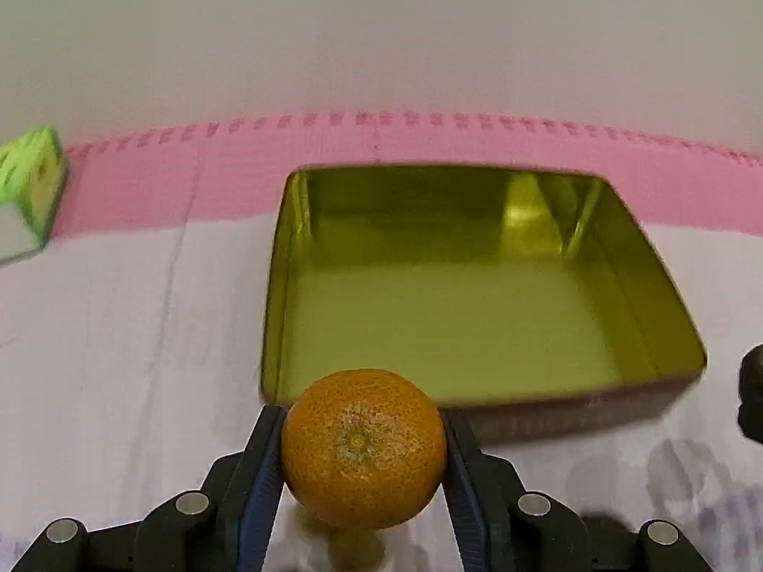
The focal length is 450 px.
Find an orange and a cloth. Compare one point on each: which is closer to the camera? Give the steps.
Orange: pixel (363, 448), depth ≈ 9.6 cm
Cloth: pixel (18, 392), depth ≈ 23.0 cm
Comparison: 9.6 < 23.0
Closer to the camera: orange
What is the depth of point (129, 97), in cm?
39.1
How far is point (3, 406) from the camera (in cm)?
22.2
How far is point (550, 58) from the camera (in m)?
0.38
